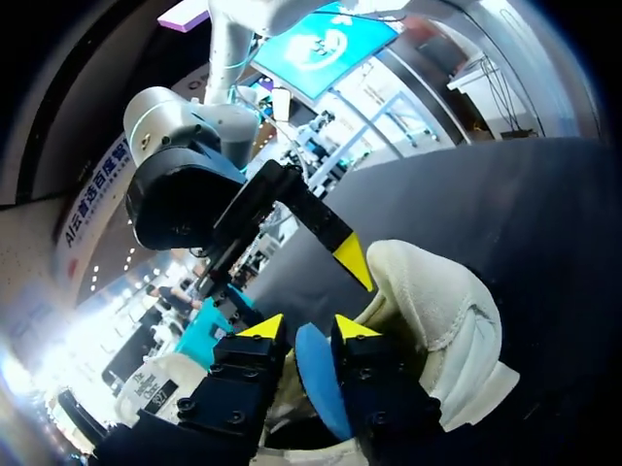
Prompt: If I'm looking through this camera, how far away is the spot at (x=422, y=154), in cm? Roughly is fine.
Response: 39cm.

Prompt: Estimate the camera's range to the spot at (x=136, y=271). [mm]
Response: 4711mm.

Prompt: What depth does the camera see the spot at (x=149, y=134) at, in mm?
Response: 136mm.

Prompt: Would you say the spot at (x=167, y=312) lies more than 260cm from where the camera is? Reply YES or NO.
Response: YES.

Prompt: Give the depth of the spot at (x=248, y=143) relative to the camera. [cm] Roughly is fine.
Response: 28cm.

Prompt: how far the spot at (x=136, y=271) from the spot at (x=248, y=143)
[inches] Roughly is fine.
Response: 278in.

